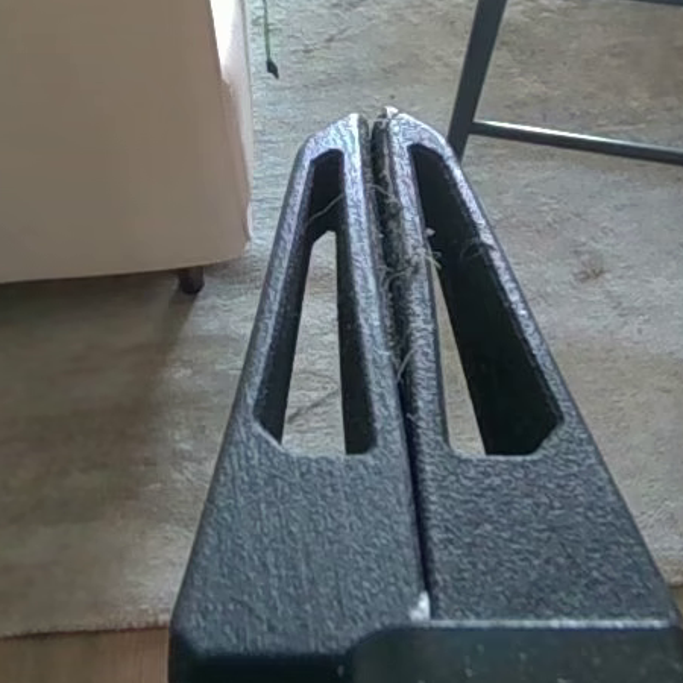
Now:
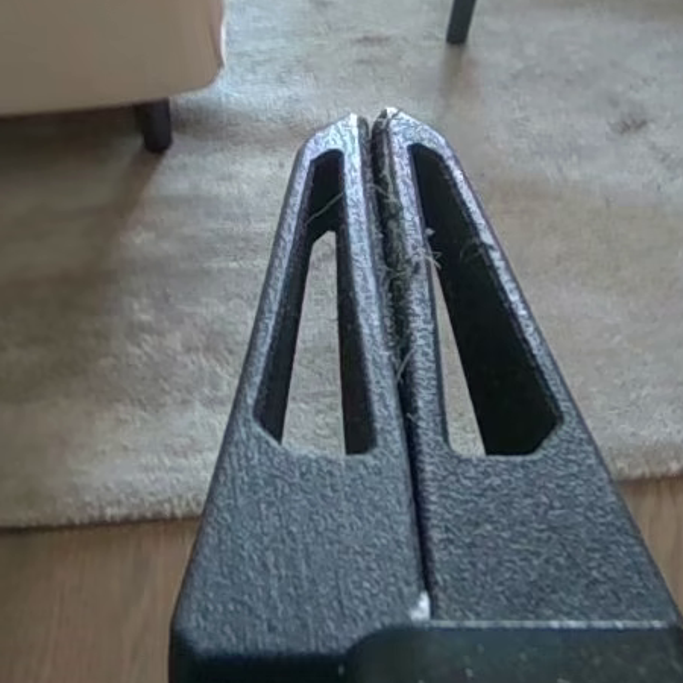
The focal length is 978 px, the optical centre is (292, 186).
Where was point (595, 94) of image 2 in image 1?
[561, 244]
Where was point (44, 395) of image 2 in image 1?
[105, 516]
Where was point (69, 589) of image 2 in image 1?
out of view
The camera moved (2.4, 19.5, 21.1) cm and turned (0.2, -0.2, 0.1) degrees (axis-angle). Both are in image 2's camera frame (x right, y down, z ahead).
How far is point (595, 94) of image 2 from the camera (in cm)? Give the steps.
Same point in image 1: (561, 244)
Lens distortion: small
Corrected for the turn = (561, 244) rotated by (-0.2, 0.2, -0.1) degrees = (565, 247)
Shift in y = 247 − 94 = 153 px
Pixels from centre = 247 − 186 = 61 px
Depth = (focal length × move down − pixels from centre × move ahead) ÷ shift = (978 × 19.5 − 61 × 21.1) ÷ 153 = (19071 − 1287.1) ÷ 153 = 17783.9 ÷ 153 = 116.2 cm
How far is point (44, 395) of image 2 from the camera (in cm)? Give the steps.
Same point in image 1: (105, 516)
Lens distortion: small
Corrected for the turn = (105, 516) rotated by (-0.2, 0.2, -0.1) degrees = (109, 520)
Shift in y = 520 − 395 = 125 px
Pixels from centre = 520 − 186 = 334 px
Depth = (focal length × move down − pixels from centre × move ahead) ÷ shift = (978 × 19.5 − 334 × 21.1) ÷ 125 = (19071 − 7047.4) ÷ 125 = 12023.6 ÷ 125 = 96.2 cm
